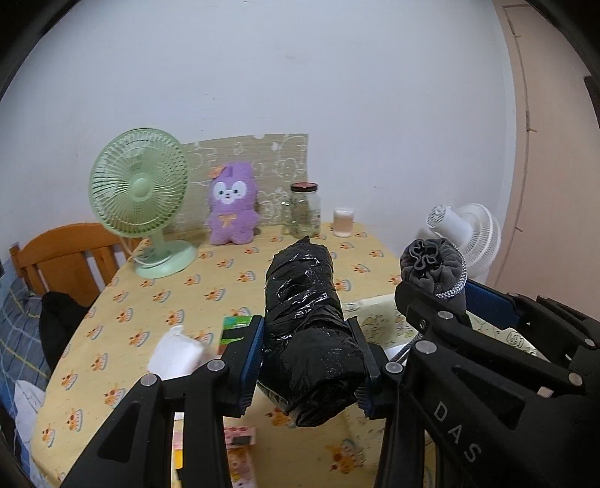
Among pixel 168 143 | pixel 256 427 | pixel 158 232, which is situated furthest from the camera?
pixel 158 232

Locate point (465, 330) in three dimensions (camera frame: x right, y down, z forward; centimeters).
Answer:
(5.9, 2.4, 6.6)

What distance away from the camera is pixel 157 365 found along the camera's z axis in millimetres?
222

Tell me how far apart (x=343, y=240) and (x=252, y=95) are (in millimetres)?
481

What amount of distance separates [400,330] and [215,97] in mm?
689

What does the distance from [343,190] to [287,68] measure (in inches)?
16.64

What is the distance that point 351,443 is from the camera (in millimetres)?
179

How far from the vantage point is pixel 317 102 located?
548mm

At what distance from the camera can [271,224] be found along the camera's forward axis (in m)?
0.705

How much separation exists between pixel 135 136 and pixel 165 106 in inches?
11.37

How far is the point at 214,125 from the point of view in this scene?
528 millimetres

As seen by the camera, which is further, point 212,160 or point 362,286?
point 212,160

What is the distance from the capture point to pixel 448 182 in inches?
29.09

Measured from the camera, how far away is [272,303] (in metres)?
0.115

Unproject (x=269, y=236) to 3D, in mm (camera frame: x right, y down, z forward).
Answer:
(-93, -74, 636)

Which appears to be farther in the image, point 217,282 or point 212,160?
point 212,160

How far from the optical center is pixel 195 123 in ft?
1.677

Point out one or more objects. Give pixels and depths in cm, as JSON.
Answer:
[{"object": "yellow table", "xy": [210, 285], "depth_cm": 43.1}]
